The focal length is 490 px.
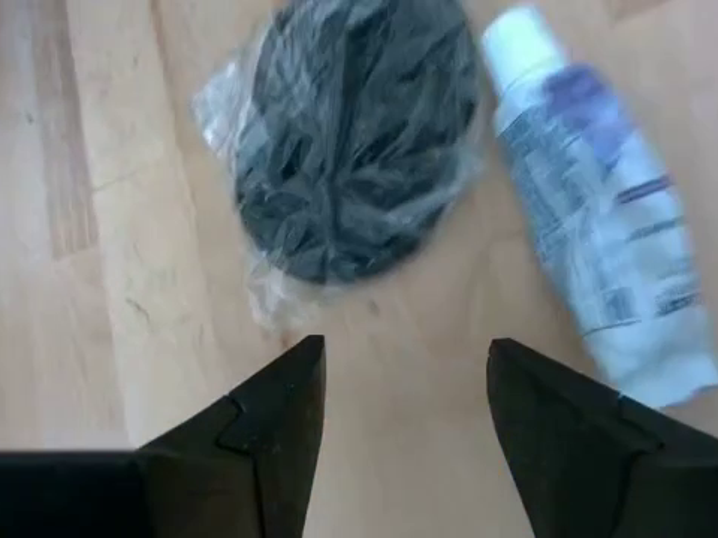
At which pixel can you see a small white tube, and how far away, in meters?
(594,239), 0.113 meters

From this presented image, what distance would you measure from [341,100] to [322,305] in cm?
6.2

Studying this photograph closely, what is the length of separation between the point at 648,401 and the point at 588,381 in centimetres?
4.5

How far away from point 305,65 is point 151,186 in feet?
0.265

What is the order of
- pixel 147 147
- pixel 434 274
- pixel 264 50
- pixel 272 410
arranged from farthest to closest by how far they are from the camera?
1. pixel 147 147
2. pixel 264 50
3. pixel 434 274
4. pixel 272 410

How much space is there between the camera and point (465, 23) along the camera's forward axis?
0.441ft

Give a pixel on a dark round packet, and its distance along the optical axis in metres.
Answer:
(347, 142), 0.144 metres

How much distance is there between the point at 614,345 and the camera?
0.112 meters

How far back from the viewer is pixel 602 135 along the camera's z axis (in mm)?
111

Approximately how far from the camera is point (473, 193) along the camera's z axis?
0.138m

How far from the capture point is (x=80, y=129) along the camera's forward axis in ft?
0.678

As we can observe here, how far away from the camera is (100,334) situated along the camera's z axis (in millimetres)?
191

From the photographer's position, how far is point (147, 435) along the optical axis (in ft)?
0.584

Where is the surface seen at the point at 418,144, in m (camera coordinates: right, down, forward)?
(0.017, -0.035, 0.137)

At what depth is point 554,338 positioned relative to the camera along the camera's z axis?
0.127 metres

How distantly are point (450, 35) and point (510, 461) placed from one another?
109 millimetres

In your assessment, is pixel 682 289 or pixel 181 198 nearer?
pixel 682 289

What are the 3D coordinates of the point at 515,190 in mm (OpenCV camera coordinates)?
(43, -22, 134)

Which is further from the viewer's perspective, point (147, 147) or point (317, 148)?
point (147, 147)
